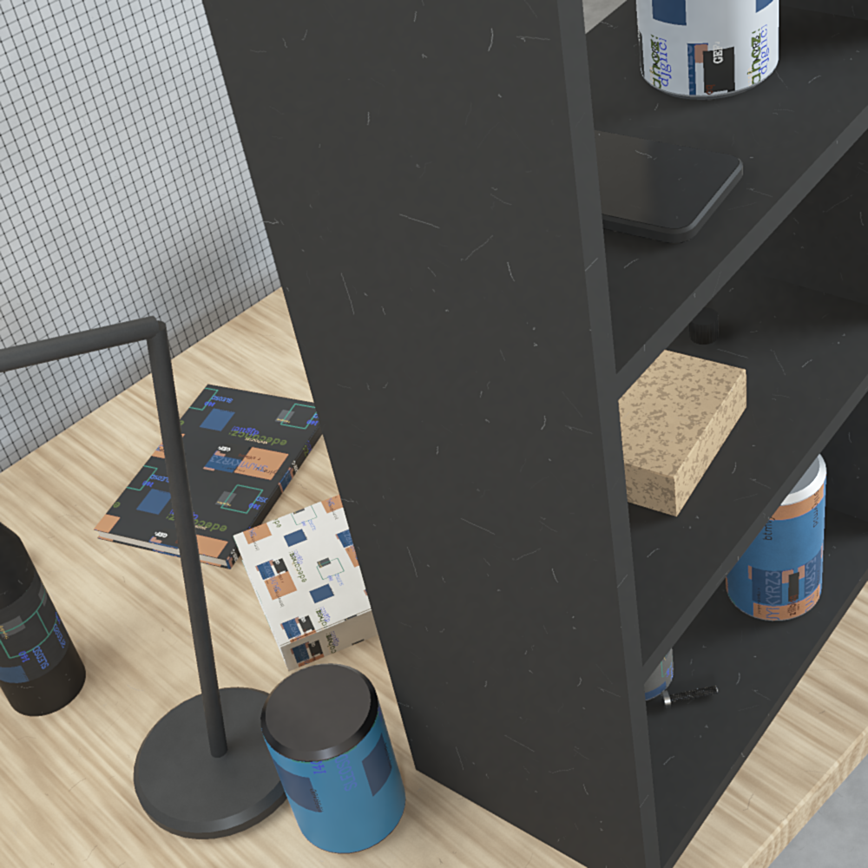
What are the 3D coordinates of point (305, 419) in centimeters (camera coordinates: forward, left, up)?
(123.5, 11.2, 1.2)

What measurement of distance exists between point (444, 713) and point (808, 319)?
0.343 metres

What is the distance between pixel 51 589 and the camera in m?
1.144

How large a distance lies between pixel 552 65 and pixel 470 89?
0.043 meters

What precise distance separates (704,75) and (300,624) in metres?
0.499

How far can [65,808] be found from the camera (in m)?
0.981

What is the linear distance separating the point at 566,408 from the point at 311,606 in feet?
1.572

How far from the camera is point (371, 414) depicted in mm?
715

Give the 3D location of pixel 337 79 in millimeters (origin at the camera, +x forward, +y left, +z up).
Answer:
(573, 39, 143)

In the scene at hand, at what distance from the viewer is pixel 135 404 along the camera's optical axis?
130.7 cm

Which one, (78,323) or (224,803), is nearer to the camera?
(224,803)

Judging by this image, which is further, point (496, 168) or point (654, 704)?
point (654, 704)

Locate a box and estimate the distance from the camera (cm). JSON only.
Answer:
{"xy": [676, 426], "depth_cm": 81.6}

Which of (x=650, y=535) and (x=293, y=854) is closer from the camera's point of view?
(x=650, y=535)

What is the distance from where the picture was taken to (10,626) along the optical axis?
38.74 inches

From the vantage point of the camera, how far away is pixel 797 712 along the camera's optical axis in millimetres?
948

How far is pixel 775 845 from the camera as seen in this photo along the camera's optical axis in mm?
892

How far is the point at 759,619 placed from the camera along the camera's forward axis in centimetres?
99.2

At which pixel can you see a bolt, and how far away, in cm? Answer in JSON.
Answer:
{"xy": [687, 695], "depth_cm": 94.5}
